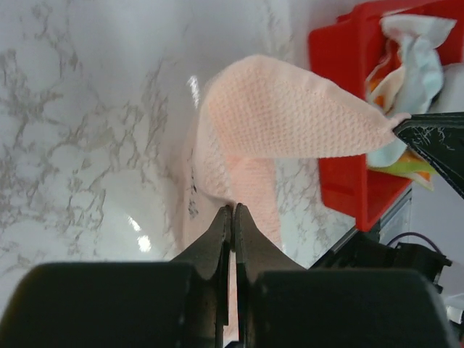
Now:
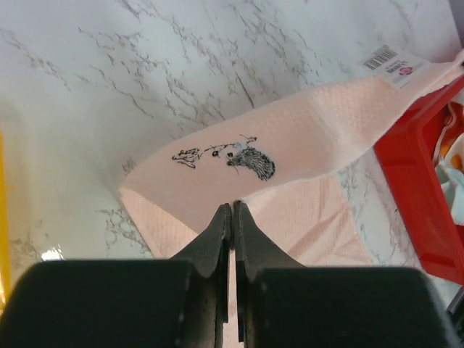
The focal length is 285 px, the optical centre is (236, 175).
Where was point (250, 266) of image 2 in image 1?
on the gripper
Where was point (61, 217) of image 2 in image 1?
out of view
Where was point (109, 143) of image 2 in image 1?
out of view
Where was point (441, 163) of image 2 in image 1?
[368, 96]
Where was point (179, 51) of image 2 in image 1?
out of view
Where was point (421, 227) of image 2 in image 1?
hidden
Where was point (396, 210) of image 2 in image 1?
hidden
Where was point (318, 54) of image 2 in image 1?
out of view
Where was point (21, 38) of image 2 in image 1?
out of view
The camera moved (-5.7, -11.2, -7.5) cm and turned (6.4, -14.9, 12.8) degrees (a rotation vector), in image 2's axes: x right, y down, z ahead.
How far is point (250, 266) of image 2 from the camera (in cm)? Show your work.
In image 1: it moves with the camera, so can't triangulate
Depth by eye: about 7.2 cm
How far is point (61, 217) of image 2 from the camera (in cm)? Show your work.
In image 1: out of view, so can't triangulate
Depth by eye: about 23.8 cm
